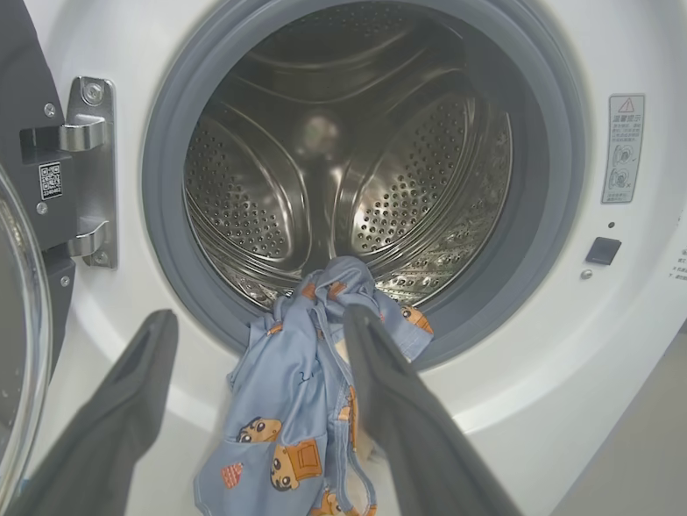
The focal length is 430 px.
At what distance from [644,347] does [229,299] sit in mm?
367

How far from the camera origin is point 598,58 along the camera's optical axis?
317 mm

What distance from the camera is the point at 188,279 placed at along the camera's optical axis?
33.5 centimetres

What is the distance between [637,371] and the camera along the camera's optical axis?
422 mm

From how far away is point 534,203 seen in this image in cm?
36.9

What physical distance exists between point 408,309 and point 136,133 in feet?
0.95

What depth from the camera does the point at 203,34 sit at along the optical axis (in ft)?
0.87

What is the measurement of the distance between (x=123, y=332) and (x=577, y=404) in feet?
1.38

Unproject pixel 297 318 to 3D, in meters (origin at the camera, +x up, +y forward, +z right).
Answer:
(-0.056, 0.384, -0.042)

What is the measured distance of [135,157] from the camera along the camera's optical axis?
28.9 centimetres

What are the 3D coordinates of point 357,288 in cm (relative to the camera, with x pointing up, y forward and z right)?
(-3.1, 43.1, 1.3)

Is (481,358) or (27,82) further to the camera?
(481,358)

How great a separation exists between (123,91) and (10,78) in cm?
8.7

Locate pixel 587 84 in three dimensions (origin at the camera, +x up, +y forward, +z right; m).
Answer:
(0.119, 0.324, 0.166)

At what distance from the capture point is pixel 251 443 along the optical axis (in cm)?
34.5

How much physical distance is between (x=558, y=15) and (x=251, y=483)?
409 mm

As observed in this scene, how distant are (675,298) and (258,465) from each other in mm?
372

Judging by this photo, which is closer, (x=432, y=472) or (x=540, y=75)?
(x=432, y=472)

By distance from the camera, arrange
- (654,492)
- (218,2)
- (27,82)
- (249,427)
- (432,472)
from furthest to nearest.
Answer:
(654,492) → (249,427) → (218,2) → (27,82) → (432,472)

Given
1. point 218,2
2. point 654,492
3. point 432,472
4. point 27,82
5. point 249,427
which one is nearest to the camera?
point 432,472

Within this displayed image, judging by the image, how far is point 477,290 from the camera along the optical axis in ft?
1.36

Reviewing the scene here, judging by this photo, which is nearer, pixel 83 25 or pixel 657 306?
pixel 83 25

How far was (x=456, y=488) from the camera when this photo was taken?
2.51 inches
